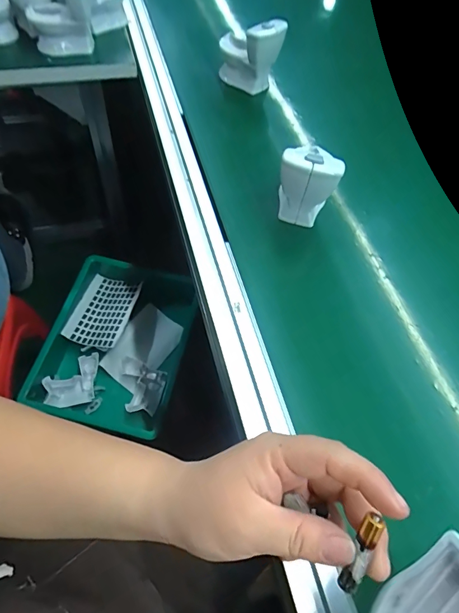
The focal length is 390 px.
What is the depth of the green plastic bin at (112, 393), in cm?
83.6
